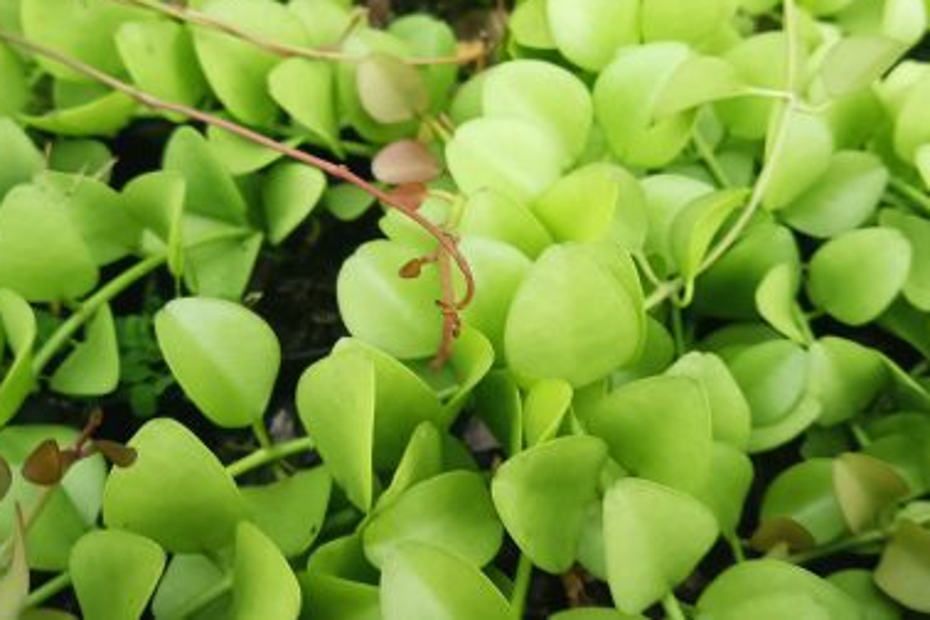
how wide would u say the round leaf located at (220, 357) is About 1.5 centimetres.
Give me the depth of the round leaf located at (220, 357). About 22.3 centimetres.
